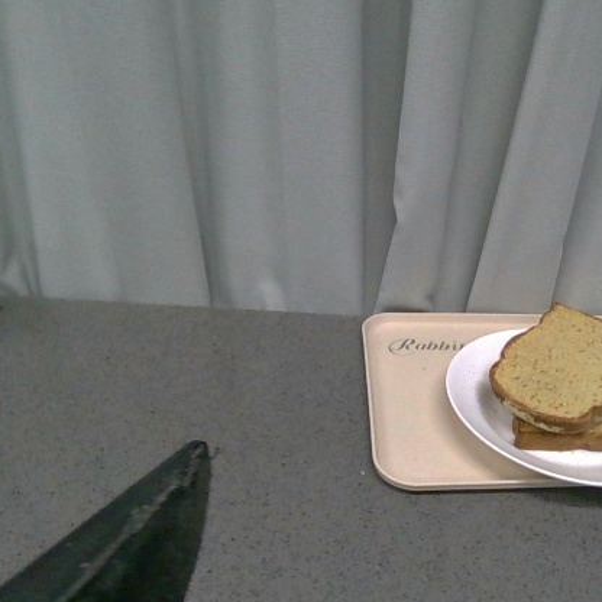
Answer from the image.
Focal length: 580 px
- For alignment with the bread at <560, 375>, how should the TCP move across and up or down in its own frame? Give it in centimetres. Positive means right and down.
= 14.8, 19.8
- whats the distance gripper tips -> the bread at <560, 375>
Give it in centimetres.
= 42.9
